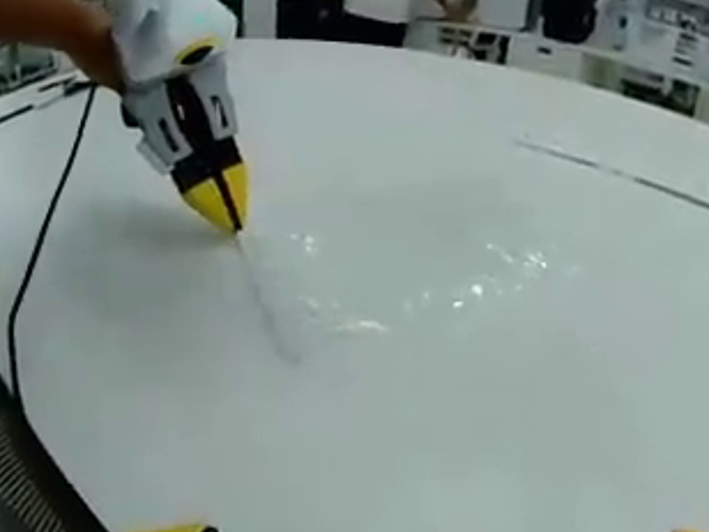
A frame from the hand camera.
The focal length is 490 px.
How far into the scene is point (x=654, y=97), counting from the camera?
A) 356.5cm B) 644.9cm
A
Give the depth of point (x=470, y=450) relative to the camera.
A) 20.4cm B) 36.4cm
A
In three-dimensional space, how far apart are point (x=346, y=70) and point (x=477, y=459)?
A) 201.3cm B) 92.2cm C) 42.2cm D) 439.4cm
B
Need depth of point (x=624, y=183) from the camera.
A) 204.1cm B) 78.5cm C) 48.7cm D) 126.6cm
C
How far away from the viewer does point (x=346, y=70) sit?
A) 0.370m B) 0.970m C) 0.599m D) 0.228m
B
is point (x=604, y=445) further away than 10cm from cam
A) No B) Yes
B
